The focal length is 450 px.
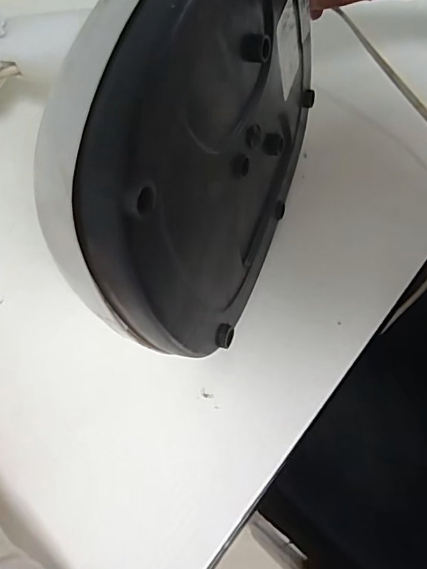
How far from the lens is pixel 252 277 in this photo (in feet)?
0.905

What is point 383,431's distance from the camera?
0.432 metres

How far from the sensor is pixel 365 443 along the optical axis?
436 millimetres

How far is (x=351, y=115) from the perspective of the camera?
0.355m

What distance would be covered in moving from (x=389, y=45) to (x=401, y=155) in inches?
4.59

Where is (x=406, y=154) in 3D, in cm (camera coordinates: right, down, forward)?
(14.7, -10.3, 34.0)

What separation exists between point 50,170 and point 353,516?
0.423 metres

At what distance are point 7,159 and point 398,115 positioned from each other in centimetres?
31.3

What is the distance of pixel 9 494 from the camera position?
26.2 centimetres

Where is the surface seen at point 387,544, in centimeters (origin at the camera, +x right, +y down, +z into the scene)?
(14.6, 21.2, 43.6)

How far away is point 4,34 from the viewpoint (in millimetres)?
283

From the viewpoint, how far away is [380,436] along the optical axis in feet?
1.419

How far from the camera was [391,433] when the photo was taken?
0.430m

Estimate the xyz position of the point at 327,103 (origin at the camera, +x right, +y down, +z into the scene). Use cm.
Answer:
(9.5, -15.3, 36.0)

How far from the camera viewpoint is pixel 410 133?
340mm
